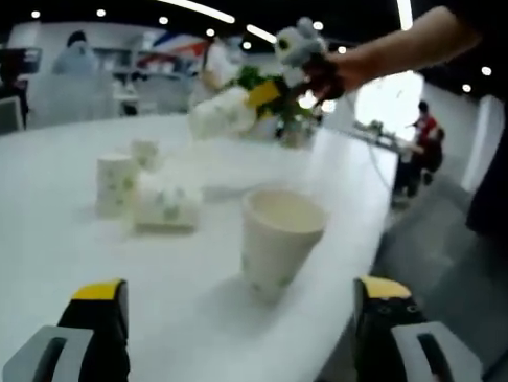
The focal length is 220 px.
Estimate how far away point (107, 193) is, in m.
0.263
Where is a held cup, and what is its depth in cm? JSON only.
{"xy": [221, 113], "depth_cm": 30.0}
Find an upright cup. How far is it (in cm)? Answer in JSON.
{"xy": [281, 239], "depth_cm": 15.9}
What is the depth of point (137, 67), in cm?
415.9
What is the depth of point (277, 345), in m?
0.152
